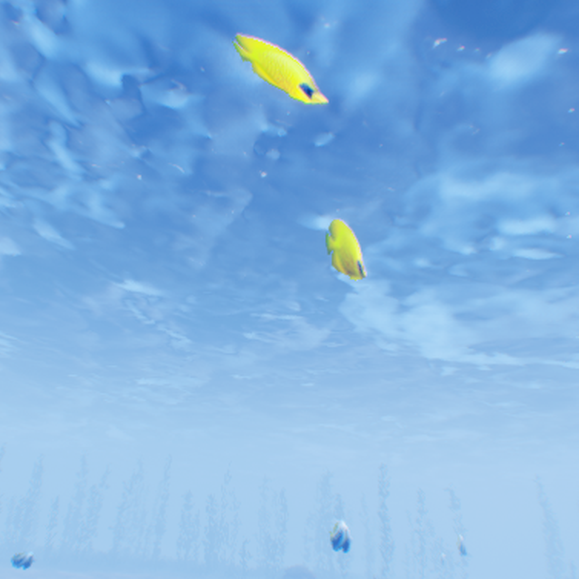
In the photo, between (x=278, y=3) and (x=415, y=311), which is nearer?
(x=278, y=3)

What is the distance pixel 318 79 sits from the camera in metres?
11.7

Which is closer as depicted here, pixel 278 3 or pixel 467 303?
pixel 278 3

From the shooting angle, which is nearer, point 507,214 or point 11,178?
point 11,178

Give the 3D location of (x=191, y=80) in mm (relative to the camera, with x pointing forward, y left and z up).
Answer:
(11674, 2348, 4754)

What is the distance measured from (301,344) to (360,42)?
17.7 m

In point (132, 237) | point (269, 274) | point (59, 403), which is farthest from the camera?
point (59, 403)

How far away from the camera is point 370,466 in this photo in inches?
2647

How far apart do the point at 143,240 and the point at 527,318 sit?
1674 cm

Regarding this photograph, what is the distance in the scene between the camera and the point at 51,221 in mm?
16721

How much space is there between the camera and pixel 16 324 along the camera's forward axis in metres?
25.4

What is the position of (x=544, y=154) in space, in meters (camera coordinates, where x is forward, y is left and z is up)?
(13.81, -6.40, 3.35)

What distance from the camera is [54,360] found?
30.8 m

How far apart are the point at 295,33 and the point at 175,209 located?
7062mm

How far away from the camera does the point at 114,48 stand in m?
10.9

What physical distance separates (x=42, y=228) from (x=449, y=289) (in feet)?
51.6

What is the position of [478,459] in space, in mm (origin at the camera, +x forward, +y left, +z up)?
(57459, -21302, -19845)

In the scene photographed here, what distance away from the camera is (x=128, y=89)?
39.0ft

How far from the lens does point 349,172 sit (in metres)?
14.4

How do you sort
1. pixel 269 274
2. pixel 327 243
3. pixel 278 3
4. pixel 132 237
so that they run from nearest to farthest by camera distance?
pixel 327 243
pixel 278 3
pixel 132 237
pixel 269 274

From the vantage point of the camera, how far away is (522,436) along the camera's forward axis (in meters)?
44.9

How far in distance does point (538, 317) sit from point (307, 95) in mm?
21633

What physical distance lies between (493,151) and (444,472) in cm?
6385
